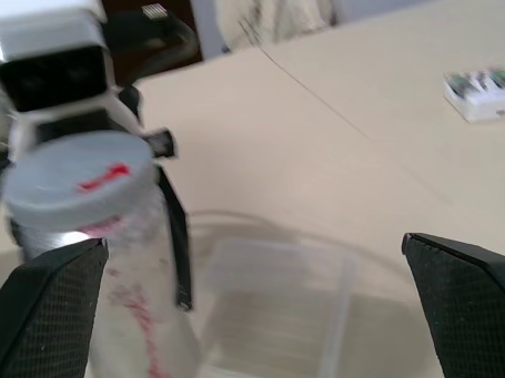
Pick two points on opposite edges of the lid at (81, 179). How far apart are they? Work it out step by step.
Actual size ≈ 4.7 cm
Edges: (5, 202), (152, 159)
Apparent size = √((152 − 5)² + (202 − 159)²) = 153 px
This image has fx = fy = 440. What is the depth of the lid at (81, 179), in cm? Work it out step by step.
Depth = focal length × actual size ÷ apparent size = 440 × 4.7 ÷ 153 = 13.5 cm
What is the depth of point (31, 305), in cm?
6.6
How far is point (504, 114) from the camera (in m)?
0.43
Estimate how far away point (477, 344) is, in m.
0.07
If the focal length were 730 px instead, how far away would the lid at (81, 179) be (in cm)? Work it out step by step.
Depth = focal length × actual size ÷ apparent size = 730 × 4.7 ÷ 153 = 22.4 cm
